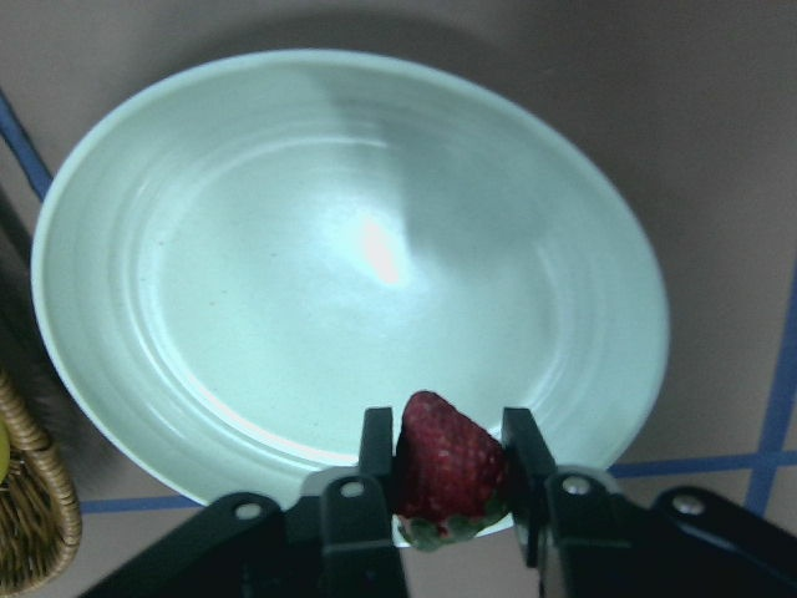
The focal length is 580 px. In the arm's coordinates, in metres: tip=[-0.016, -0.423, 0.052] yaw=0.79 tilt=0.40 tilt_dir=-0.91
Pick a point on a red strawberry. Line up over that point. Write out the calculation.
Red strawberry: pixel (450, 467)
Spot straight below the gripper: (450, 438)
Offset right in the picture ≈ 0.000 m
Offset up in the picture ≈ 0.013 m (measured parallel to the ground, though from here the point appears below the landing spot)
Picture right, in the arm's axes = (cos(yaw), sin(yaw)) = (cos(0.79), sin(0.79)) = (0.704, 0.710)
Picture up, in the arm's axes = (-sin(yaw), cos(yaw)) = (-0.710, 0.704)
Move = offset right · picture right + offset up · picture up = 0.000 · (0.704, 0.710) + 0.013 · (-0.710, 0.704) = (-0.009, 0.009) m
New position = tip + move = (-0.016, -0.423) + (-0.009, 0.009) = (-0.025, -0.414) m
Distance to move = √((-0.009)² + 0.009²) = 0.013 m
Lined up to begin with (within 0.02 m)? 0.013 < 0.02, so yes
